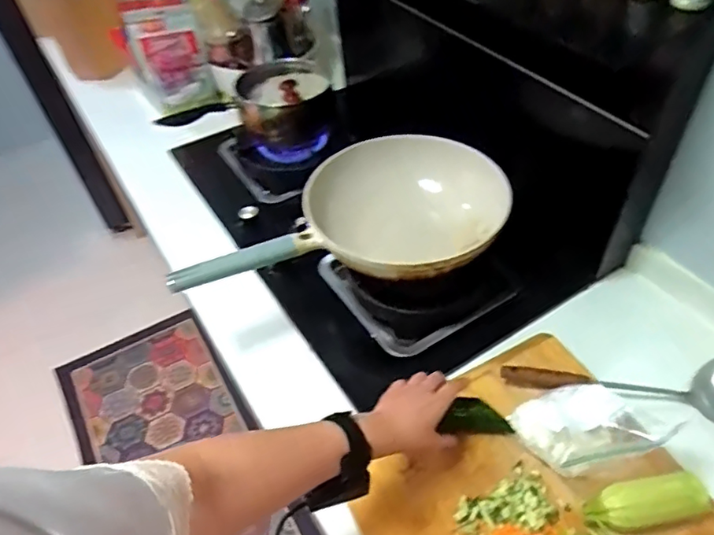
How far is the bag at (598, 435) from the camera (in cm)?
64.7
